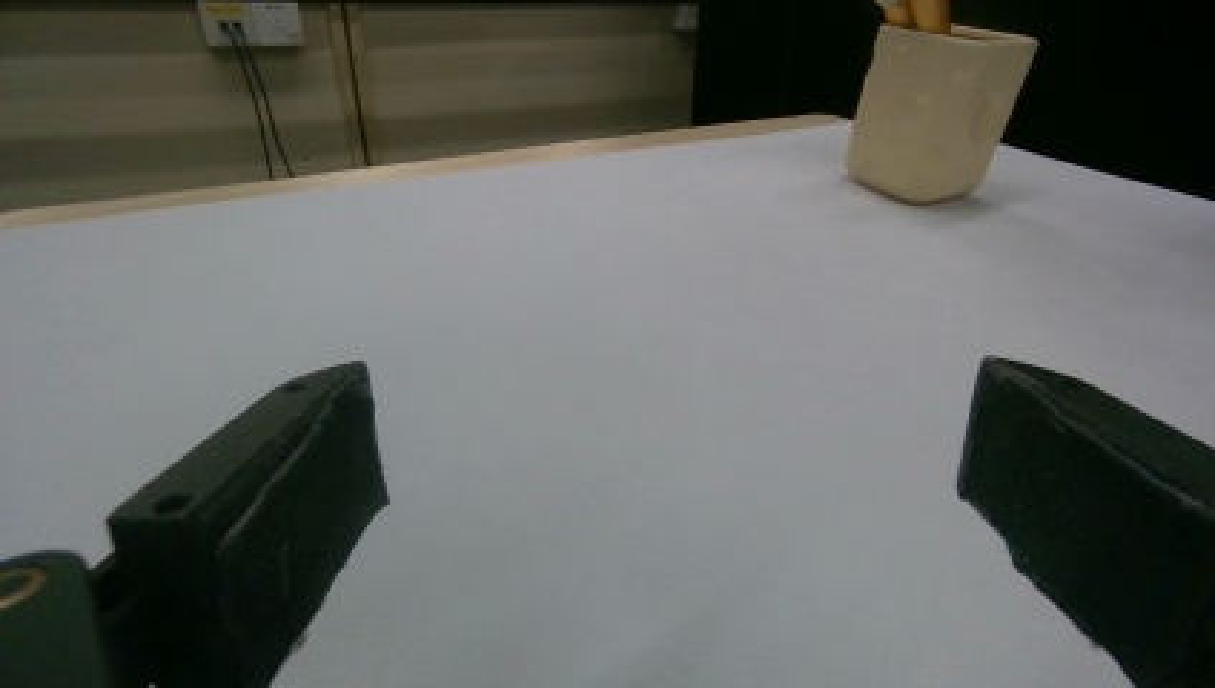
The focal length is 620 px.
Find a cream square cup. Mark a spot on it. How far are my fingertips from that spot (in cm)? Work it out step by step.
Where the fingertips would meet: at (661, 385), depth ≈ 11.4 cm
Cream square cup: at (944, 78), depth ≈ 39.7 cm
Ahead = object depth - fingertip depth = 39.7 - 11.4 = 28.3 cm
Right of the fingertips ≈ 20.6 cm
Down from the fingertips ≈ -17.8 cm
Distance = √(ahead² + right² + down²) = √(28.3² + 20.6² + (-17.8)²) = 39.3 cm
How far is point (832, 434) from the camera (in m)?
0.234
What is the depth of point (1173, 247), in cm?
40.7
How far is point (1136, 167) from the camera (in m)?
0.855
